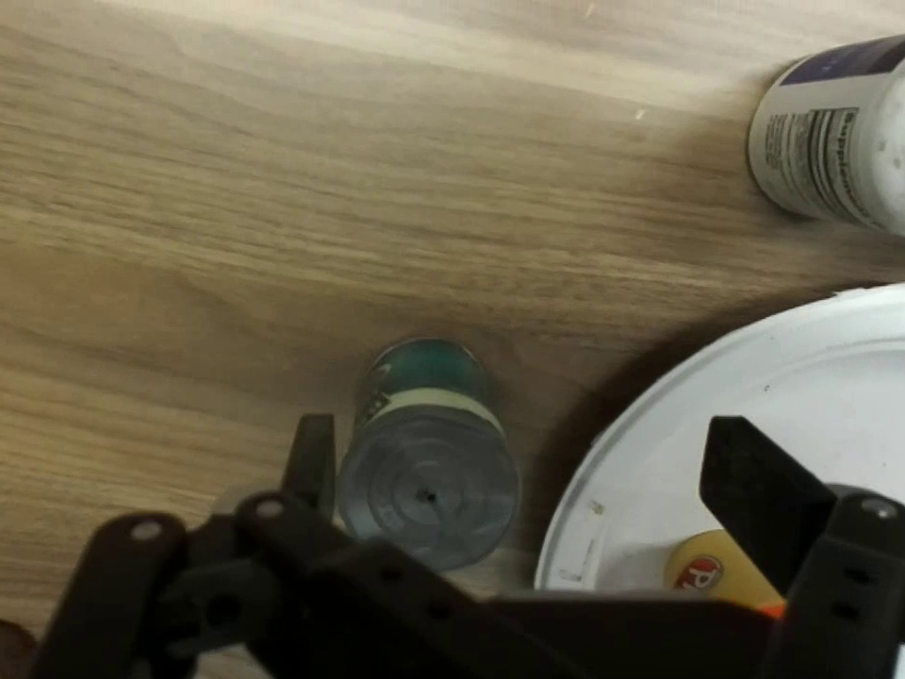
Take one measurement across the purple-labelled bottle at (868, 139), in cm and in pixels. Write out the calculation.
Real size ≈ 4.5 cm
Opposite edges: (868, 41), (868, 228)
Size in pixels = 228 − 41 = 187 px
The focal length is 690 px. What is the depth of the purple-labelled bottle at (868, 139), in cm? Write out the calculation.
Distance = focal length × real size / size in pixels = 690 × 4.5 / 187 = 16.6 cm
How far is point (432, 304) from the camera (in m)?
0.222
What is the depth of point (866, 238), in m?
0.211
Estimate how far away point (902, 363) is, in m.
0.216
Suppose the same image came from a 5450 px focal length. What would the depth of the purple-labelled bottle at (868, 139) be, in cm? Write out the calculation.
Distance = focal length × real size / size in pixels = 5450 × 4.5 / 187 = 131.1 cm
